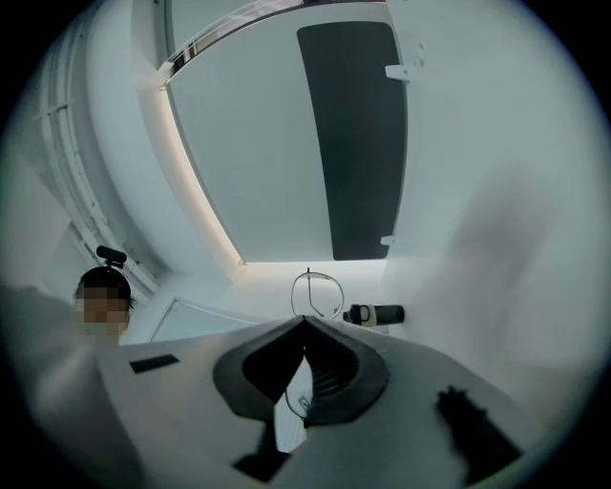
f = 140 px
Check whether the spot at <256, 253> lies at a greater depth than the spot at <261, 205>. Yes.
Could you figure out which of the spot at <183, 266> and the spot at <199, 246> is farther away? Answer in a sentence. Measured from the camera, the farther of the spot at <183, 266> and the spot at <199, 246> is the spot at <183, 266>.
The spot at <341, 267> vs the spot at <245, 140>: how much deeper into the scene is the first? No need to be exact. Answer in a sentence. Compared with the spot at <245, 140>, the spot at <341, 267> is farther from the lens by 14 inches.
What is the distance between the camera and the spot at <307, 247>? No need to be exact. Answer in a sentence. Along the camera's viewing axis, the spot at <307, 247> is 32 inches out.
I need the actual distance from the spot at <199, 246> to the spot at <307, 247>, not the on-screen one. No need to be exact. Answer in a sentence. The straight-line distance between the spot at <199, 246> and the spot at <307, 247> is 27 inches.
